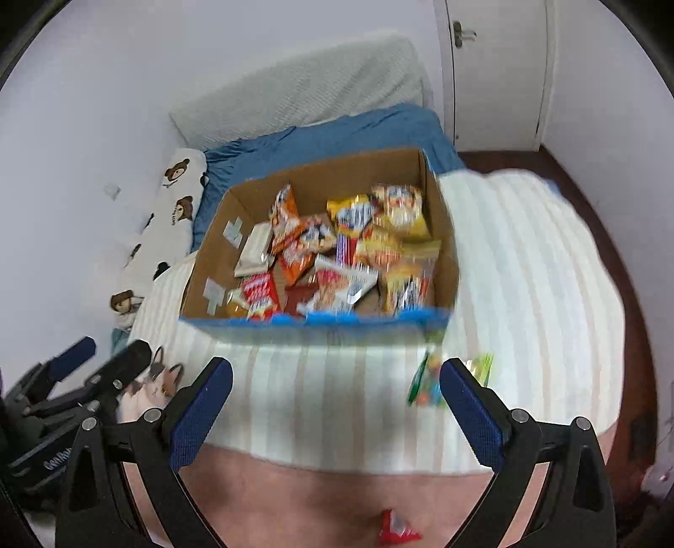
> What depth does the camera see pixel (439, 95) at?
48.0 inches
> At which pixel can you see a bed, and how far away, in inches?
(526, 295), 10.5 inches
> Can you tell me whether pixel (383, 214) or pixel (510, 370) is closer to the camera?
Pixel (510, 370)
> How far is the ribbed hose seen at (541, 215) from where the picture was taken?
Not in frame
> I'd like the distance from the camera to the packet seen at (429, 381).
10.9 inches
